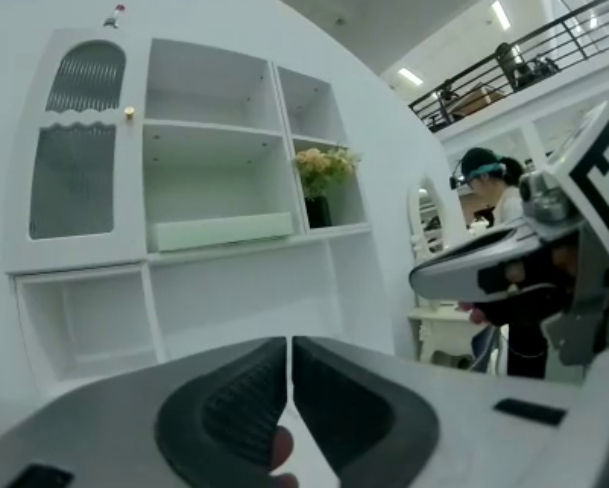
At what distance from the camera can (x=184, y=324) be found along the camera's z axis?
0.642 metres

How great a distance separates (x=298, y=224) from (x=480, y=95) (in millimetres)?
5348

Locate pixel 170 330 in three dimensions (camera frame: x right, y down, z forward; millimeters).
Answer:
(-399, 273, 615)

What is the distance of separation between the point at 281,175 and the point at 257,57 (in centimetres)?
43.9

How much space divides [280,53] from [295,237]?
43.56 inches

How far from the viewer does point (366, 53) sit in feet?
12.969

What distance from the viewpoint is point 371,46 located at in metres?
3.789

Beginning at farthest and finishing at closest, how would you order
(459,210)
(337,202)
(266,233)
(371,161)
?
(459,210) > (371,161) > (337,202) > (266,233)

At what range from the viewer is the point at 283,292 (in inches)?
33.52

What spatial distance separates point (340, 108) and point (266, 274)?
0.707 meters

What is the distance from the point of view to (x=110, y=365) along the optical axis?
0.476 meters

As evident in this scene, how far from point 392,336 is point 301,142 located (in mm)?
748

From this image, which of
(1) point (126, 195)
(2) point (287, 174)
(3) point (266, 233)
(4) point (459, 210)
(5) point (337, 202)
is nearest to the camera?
(1) point (126, 195)

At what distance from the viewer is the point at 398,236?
1329 mm

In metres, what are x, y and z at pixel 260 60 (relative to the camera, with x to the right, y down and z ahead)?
(-0.144, -0.632, 0.631)

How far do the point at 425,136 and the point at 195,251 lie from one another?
7.502 feet

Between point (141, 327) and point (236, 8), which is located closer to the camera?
point (141, 327)

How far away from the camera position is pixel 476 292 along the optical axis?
14.4cm

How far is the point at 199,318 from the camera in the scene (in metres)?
0.670

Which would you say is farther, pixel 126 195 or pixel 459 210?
pixel 459 210

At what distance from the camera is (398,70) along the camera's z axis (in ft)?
14.081

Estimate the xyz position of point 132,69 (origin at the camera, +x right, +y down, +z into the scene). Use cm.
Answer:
(-43.0, -43.4, 38.4)

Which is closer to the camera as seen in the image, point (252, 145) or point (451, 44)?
point (252, 145)
